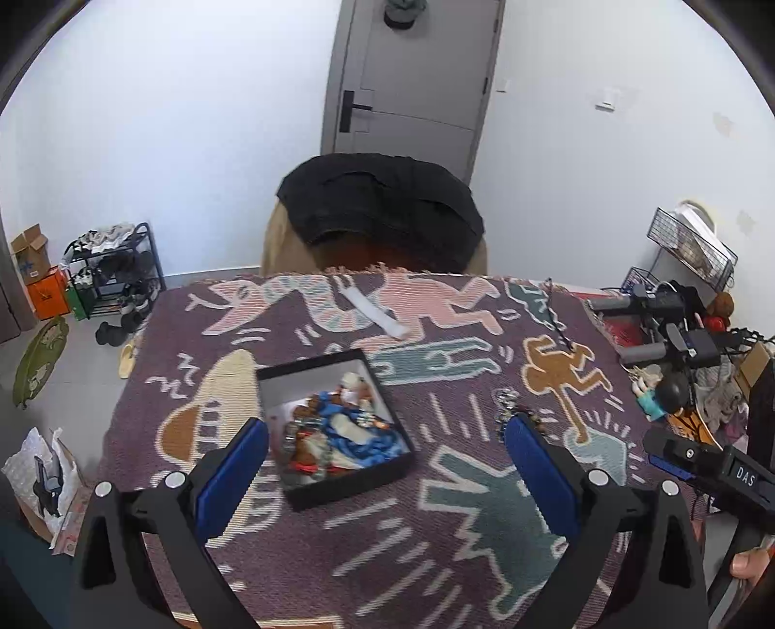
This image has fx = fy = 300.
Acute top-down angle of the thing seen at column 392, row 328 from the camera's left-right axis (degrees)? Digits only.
47
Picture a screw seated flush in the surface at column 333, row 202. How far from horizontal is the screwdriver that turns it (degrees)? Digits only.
56
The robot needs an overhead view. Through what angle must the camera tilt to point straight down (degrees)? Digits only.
52
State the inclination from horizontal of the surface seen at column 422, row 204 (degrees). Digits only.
54
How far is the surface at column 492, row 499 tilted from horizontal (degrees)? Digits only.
0
